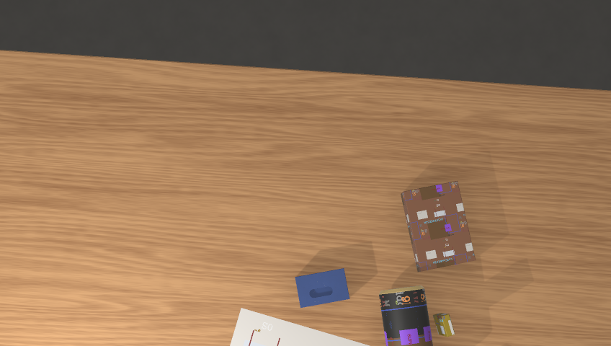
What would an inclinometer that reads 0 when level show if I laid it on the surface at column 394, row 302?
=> ~29 deg.
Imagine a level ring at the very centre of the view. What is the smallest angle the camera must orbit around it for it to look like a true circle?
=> ~9 deg.
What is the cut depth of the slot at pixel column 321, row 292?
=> ~0.007 m.
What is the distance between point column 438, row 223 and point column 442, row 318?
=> ~0.141 m.
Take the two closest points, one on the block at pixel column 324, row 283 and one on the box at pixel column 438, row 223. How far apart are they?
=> ~0.109 m.
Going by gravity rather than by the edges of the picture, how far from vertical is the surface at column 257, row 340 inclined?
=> ~90 deg.
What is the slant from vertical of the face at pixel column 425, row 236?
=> ~90 deg.
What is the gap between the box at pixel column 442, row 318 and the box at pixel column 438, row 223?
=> ~0.065 m.
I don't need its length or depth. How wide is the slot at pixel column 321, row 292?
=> ~0.012 m.
